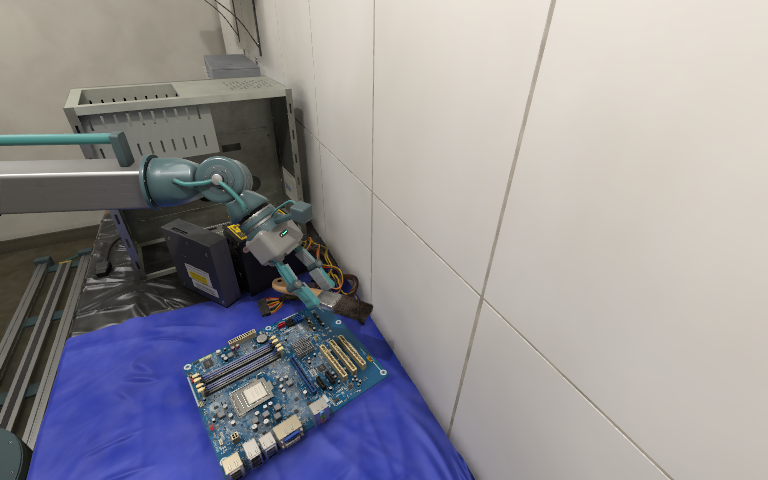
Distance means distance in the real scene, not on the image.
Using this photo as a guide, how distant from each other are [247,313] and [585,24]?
0.76 m

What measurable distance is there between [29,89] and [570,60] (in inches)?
102.08

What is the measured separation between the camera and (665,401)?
9.57 inches

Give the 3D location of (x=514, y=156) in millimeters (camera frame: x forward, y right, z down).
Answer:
(314, 115, -73)

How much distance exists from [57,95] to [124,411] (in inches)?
83.52

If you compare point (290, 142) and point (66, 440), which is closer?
point (66, 440)

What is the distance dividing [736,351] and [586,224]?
0.11 m

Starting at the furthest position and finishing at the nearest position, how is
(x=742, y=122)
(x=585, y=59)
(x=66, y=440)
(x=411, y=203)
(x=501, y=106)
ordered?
(x=66, y=440), (x=411, y=203), (x=501, y=106), (x=585, y=59), (x=742, y=122)

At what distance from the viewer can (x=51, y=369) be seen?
1.45m

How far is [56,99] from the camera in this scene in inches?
74.79

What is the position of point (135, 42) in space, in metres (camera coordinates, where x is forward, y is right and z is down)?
(1.926, -1.338, -1.063)

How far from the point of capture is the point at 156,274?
0.86 metres

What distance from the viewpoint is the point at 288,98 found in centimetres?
83.4

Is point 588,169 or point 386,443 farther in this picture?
point 386,443

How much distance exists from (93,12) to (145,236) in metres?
1.61

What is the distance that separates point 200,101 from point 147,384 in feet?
1.81

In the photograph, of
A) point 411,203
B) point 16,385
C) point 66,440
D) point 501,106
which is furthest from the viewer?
point 16,385

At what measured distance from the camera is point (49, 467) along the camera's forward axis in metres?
0.52

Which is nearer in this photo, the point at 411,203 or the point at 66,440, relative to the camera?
the point at 411,203

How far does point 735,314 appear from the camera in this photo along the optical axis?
197mm

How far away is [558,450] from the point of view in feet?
1.14

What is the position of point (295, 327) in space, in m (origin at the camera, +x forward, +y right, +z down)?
(0.744, -0.184, 0.182)

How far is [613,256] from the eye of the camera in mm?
253
